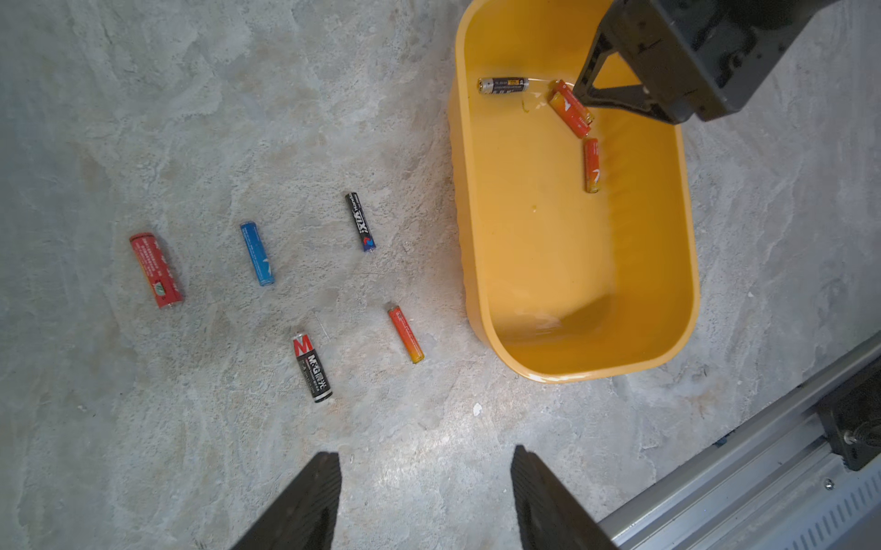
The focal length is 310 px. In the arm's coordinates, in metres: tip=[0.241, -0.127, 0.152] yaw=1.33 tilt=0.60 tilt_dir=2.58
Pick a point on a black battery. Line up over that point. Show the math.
Black battery: at (307, 356)
Going straight down, the gripper lands at: (391, 374)
Gap right in the picture ≈ -0.059 m
Gap up in the picture ≈ 0.016 m
Picture right, in the arm's axes = (cos(yaw), sin(yaw)) = (cos(1.33), sin(1.33)) = (0.238, 0.971)
Picture up, in the arm's axes = (-sin(yaw), cos(yaw)) = (-0.971, 0.238)
Move = gap right * picture right + gap up * picture up = -0.059 * (0.238, 0.971) + 0.016 * (-0.971, 0.238) = (-0.030, -0.053) m
New position = tip + move = (0.241, -0.127) + (-0.030, -0.053) = (0.211, -0.180) m
Distance to move = sqrt((-0.030)^2 + (-0.053)^2) = 0.061 m
Already lined up (within 0.02 m)? 0.061 >= 0.02, so no
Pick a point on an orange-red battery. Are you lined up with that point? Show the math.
Orange-red battery: at (396, 314)
Going straight down, the gripper lands at: (391, 374)
Gap right in the picture ≈ 0.002 m
Gap up in the picture ≈ 0.043 m
Picture right, in the arm's axes = (cos(yaw), sin(yaw)) = (cos(1.33), sin(1.33)) = (0.238, 0.971)
Picture up, in the arm's axes = (-sin(yaw), cos(yaw)) = (-0.971, 0.238)
Move = gap right * picture right + gap up * picture up = 0.002 * (0.238, 0.971) + 0.043 * (-0.971, 0.238) = (-0.041, 0.012) m
New position = tip + move = (0.241, -0.127) + (-0.041, 0.012) = (0.200, -0.115) m
Distance to move = sqrt((-0.041)^2 + 0.012^2) = 0.043 m
Lined up (within 0.02 m)? 0.043 >= 0.02, so no
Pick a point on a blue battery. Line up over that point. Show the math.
Blue battery: at (249, 228)
Going straight down, the gripper lands at: (391, 374)
Gap right in the picture ≈ -0.098 m
Gap up in the picture ≈ 0.098 m
Picture right, in the arm's axes = (cos(yaw), sin(yaw)) = (cos(1.33), sin(1.33)) = (0.238, 0.971)
Picture up, in the arm's axes = (-sin(yaw), cos(yaw)) = (-0.971, 0.238)
Move = gap right * picture right + gap up * picture up = -0.098 * (0.238, 0.971) + 0.098 * (-0.971, 0.238) = (-0.118, -0.072) m
New position = tip + move = (0.241, -0.127) + (-0.118, -0.072) = (0.123, -0.199) m
Distance to move = sqrt((-0.118)^2 + (-0.072)^2) = 0.138 m
Already lined up (within 0.02 m)? 0.138 >= 0.02, so no
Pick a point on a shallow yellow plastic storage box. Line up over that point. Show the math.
Shallow yellow plastic storage box: at (579, 266)
Going straight down, the gripper lands at: (391, 374)
Gap right in the picture ≈ 0.160 m
Gap up in the picture ≈ 0.081 m
Picture right, in the arm's axes = (cos(yaw), sin(yaw)) = (cos(1.33), sin(1.33)) = (0.238, 0.971)
Picture up, in the arm's axes = (-sin(yaw), cos(yaw)) = (-0.971, 0.238)
Move = gap right * picture right + gap up * picture up = 0.160 * (0.238, 0.971) + 0.081 * (-0.971, 0.238) = (-0.041, 0.175) m
New position = tip + move = (0.241, -0.127) + (-0.041, 0.175) = (0.200, 0.048) m
Distance to move = sqrt((-0.041)^2 + 0.175^2) = 0.180 m
Already lined up (within 0.02 m)? 0.180 >= 0.02, so no
